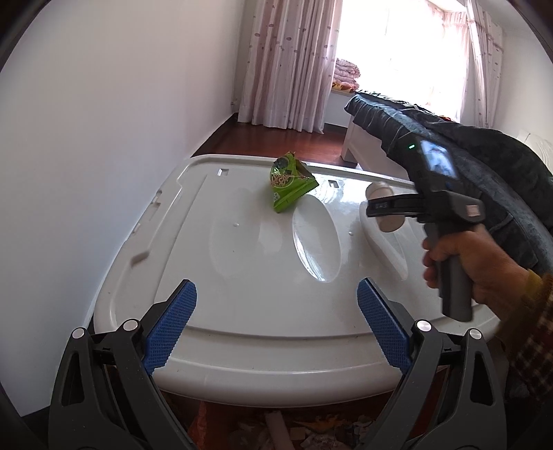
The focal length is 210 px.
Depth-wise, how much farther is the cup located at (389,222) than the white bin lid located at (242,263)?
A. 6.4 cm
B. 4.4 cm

B

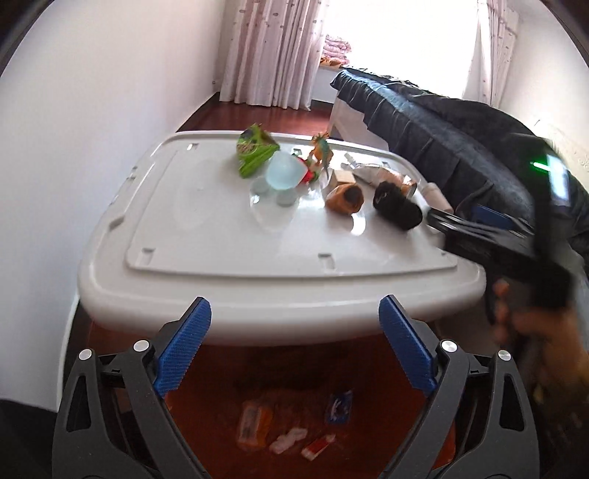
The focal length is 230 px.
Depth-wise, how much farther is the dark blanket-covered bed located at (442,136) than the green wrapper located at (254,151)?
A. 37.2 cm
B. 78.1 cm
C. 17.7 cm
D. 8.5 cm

D

